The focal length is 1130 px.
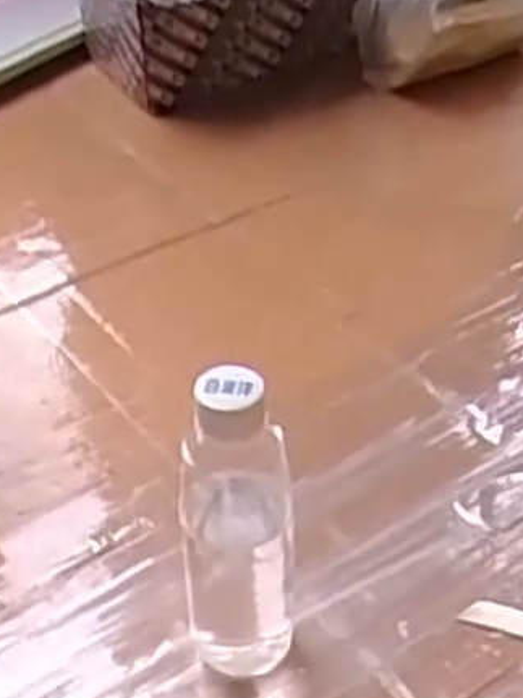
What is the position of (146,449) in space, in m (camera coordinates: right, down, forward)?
(-0.080, 0.070, 0.785)

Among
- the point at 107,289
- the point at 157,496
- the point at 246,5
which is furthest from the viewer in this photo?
the point at 246,5

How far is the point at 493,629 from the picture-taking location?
0.645 m

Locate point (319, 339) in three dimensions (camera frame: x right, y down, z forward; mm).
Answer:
(43, -6, 856)

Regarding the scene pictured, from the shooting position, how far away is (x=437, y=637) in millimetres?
642

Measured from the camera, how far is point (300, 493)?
2.388 ft

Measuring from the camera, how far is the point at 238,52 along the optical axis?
1.233 metres

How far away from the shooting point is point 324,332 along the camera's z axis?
0.870 meters

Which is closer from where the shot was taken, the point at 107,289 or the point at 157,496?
the point at 157,496

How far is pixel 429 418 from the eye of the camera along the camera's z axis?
80.0 cm

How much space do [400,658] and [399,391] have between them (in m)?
0.250

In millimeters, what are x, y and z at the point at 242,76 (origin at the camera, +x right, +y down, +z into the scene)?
(-21, -284, 1253)

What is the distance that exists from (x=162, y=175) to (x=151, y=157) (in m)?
0.048

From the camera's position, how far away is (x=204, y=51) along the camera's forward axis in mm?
1206

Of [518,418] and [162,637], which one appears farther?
[518,418]

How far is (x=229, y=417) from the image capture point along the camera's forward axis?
50.8 cm

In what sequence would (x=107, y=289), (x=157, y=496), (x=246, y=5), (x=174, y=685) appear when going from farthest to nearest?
(x=246, y=5), (x=107, y=289), (x=157, y=496), (x=174, y=685)

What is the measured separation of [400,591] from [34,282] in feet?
1.413

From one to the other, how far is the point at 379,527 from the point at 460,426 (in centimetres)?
11.9

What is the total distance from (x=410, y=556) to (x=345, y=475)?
0.080 metres

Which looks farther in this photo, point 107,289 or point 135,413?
point 107,289

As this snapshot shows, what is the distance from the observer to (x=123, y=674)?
2.042 ft

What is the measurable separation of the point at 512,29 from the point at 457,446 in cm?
60.5
